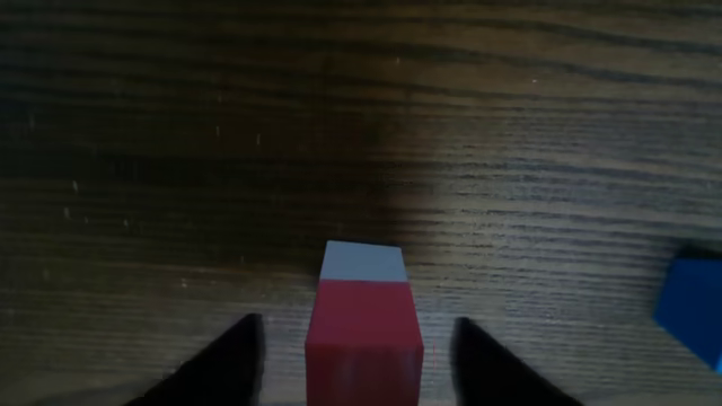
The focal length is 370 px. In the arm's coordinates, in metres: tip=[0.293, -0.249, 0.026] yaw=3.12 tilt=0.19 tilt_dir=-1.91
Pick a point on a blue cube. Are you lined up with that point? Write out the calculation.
Blue cube: at (688, 315)
Going straight down, the gripper lands at: (353, 339)
Error right in the picture ≈ 0.110 m
Error up in the picture ≈ -0.009 m, ignoring height (the point only appears above the landing spot because of the viewpoint)
Picture right, in the arm's axes = (cos(yaw), sin(yaw)) = (cos(3.12), sin(3.12)) = (-1.000, 0.022)
Picture up, in the arm's axes = (-sin(yaw), cos(yaw)) = (-0.022, -1.000)
Move = error right × picture right + error up × picture up = 0.110 × (-1.000, 0.022) + (-0.009) × (-0.022, -1.000) = (-0.110, 0.011) m
Target = tip + move = (0.293, -0.249) + (-0.110, 0.011) = (0.183, -0.238) m
Distance to move = √((-0.110)² + 0.011²) = 0.111 m
Lined up (within 0.02 m)? 0.111 ≥ 0.02, so no
